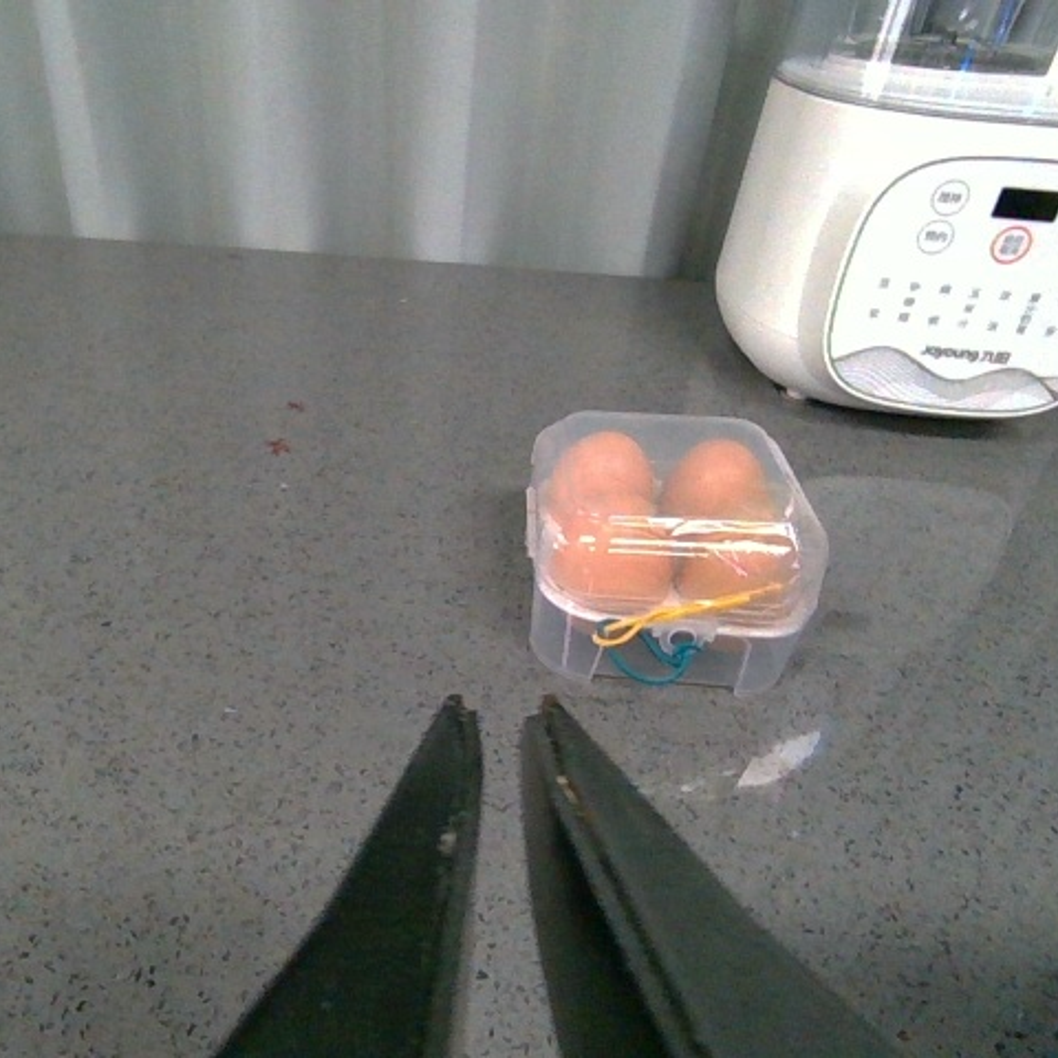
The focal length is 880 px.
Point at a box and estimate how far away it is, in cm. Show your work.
Position in the image: (675, 538)
Edge pixels: (527, 545), (824, 560)
Size in the image = √((824 - 527)² + (560 - 545)²) = 297 px
Physical size ≈ 9.9 cm
Distance from the camera = focal length · physical size / size in the image = 880 · 9.9 / 297 = 29.3 cm
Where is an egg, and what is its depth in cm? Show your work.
Position in the image: (715, 483)
Edge pixels: (668, 478), (765, 478)
Size in the image = 765 - 668 = 97 px
Physical size ≈ 3.4 cm
Distance from the camera = focal length · physical size / size in the image = 880 · 3.4 / 97 = 30.8 cm
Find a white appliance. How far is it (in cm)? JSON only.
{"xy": [922, 258], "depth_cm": 44.0}
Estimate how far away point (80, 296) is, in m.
0.62
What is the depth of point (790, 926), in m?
0.24
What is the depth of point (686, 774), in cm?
28.5
